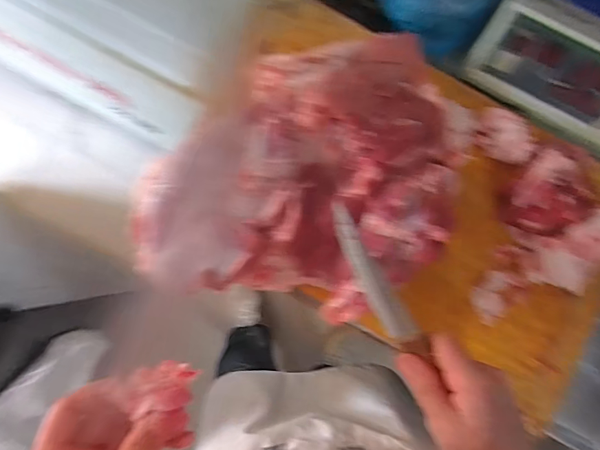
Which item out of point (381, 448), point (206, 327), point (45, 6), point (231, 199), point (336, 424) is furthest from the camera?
point (206, 327)

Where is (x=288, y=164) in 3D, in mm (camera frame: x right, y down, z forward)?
(-13, -69, 459)

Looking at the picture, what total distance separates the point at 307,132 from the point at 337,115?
0.042 m

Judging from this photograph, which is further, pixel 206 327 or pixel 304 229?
pixel 206 327

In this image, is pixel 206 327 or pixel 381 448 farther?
pixel 206 327

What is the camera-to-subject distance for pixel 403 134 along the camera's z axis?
1.542ft

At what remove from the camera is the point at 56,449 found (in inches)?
10.80

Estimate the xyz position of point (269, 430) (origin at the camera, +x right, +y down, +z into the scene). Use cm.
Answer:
(-4.5, 30.5, 59.5)

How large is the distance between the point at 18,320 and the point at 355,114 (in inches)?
25.26

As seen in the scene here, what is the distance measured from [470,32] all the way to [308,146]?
291mm

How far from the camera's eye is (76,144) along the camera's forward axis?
152.7cm

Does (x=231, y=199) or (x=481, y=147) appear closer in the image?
(x=231, y=199)

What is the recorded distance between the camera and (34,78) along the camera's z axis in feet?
4.948

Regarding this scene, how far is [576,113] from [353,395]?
1.882 ft

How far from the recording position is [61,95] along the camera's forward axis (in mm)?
1445

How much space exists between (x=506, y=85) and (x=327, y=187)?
1.039 feet

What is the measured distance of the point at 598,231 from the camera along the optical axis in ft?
1.639

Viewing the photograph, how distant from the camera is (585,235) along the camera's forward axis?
0.501 metres

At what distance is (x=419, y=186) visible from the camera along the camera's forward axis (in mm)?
473

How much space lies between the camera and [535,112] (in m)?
0.572

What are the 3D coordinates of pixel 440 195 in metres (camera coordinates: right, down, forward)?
(0.166, -0.035, 0.472)

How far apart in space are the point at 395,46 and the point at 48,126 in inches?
61.27

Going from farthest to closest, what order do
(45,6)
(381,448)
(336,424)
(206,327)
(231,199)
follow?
(206,327) → (45,6) → (336,424) → (381,448) → (231,199)
